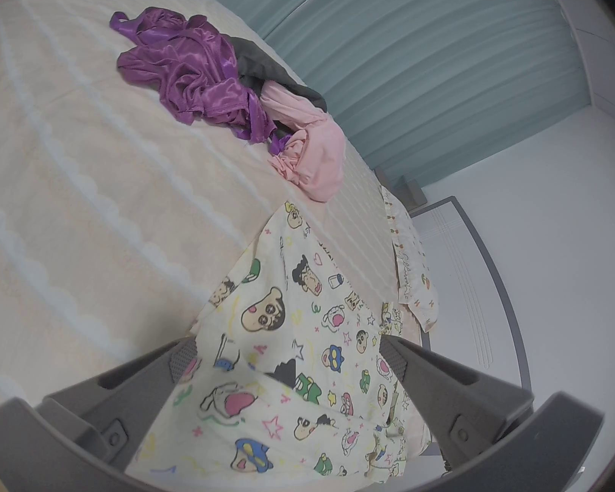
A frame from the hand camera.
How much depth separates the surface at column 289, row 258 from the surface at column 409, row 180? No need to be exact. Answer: about 133 centimetres
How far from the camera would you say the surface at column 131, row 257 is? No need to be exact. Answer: about 12 centimetres
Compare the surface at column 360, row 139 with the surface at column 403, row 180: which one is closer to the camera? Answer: the surface at column 360, row 139
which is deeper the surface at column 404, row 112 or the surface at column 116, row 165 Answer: the surface at column 404, row 112
